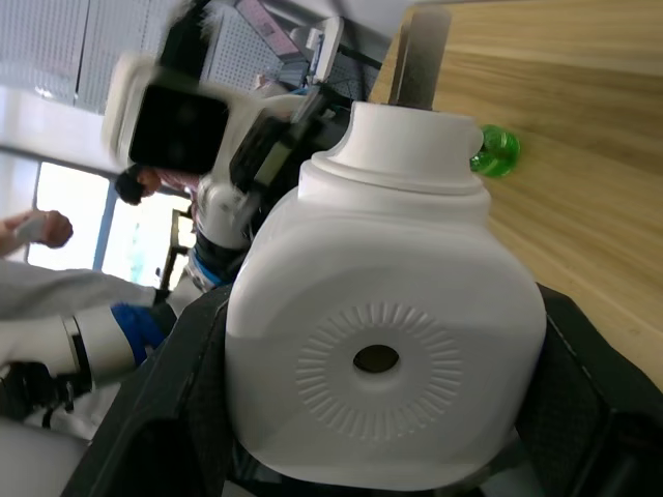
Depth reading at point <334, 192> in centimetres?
roughly 7.1 cm
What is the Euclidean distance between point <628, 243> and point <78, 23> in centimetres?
roughly 142.5 cm
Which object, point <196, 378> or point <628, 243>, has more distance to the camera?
point <628, 243>
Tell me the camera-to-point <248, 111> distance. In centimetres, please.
roughly 19.2 cm
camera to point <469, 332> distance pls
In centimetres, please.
roughly 7.0 cm
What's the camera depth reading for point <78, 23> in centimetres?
roughly 114.7 cm
